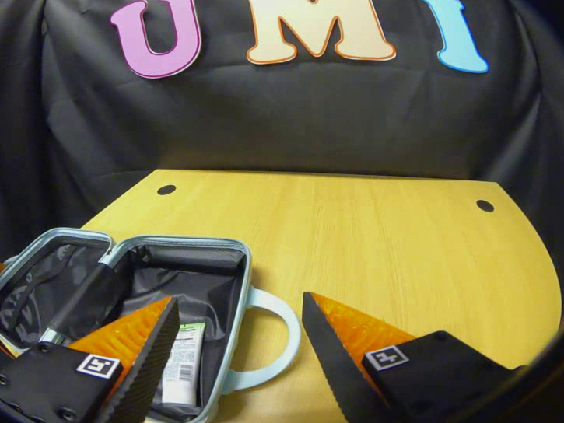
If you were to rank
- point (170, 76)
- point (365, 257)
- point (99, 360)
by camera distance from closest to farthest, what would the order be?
point (99, 360) < point (365, 257) < point (170, 76)

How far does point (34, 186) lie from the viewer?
574 mm

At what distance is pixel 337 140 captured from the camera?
0.631 meters

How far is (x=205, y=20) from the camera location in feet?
1.423

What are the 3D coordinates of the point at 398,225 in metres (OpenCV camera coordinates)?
(0.257, 0.039, 0.506)

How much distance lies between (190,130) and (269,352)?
2.103 feet

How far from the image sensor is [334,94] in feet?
1.812

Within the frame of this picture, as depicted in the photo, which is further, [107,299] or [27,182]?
[27,182]

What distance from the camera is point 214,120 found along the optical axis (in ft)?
2.016

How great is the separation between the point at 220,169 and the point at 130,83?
42.2 cm

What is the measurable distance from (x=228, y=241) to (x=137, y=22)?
720mm

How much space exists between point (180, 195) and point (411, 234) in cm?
58.6

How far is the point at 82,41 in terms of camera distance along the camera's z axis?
42.3cm

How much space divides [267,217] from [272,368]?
37.5 cm

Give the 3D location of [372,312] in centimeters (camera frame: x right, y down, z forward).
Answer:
(14.3, 17.4, 33.7)

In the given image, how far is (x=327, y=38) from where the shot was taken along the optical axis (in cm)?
46.1

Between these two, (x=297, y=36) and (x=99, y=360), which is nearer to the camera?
(x=99, y=360)

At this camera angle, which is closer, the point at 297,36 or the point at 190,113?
the point at 297,36

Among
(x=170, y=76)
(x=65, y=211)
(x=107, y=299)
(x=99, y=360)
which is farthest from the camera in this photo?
(x=65, y=211)

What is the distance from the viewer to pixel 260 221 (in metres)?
0.538

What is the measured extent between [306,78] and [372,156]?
291mm

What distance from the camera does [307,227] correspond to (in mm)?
520

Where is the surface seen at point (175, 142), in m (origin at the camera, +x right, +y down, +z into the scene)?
(-0.311, -0.231, 0.665)
